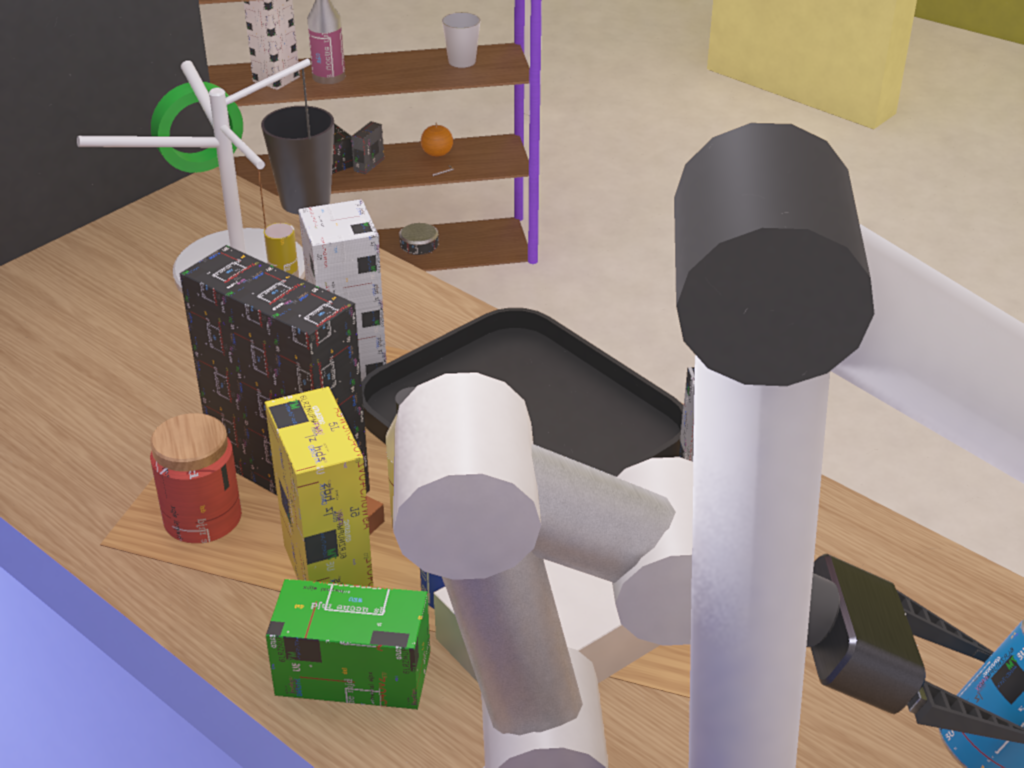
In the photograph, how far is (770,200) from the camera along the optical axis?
610mm

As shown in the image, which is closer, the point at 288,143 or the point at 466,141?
the point at 288,143

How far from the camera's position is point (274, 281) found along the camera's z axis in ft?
4.28

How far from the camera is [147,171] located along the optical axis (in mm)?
1842

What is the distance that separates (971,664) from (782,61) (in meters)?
2.71

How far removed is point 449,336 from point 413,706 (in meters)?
0.49

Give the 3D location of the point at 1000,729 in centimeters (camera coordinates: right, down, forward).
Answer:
(33.5, 23.7, 99.9)

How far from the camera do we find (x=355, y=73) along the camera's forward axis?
9.597ft

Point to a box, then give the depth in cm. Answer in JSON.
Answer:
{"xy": [320, 489], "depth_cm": 119.9}

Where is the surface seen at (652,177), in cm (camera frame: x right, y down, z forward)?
(33.2, -48.8, 345.1)

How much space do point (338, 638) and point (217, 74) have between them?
198.6cm

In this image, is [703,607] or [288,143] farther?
[288,143]

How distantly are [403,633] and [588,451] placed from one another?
355 mm

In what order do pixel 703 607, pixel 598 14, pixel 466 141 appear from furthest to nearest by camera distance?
1. pixel 598 14
2. pixel 466 141
3. pixel 703 607

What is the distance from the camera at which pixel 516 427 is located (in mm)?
883

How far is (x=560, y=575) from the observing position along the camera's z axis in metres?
1.25

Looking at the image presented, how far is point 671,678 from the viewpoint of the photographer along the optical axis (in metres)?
1.24

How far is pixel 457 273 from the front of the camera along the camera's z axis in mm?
3131
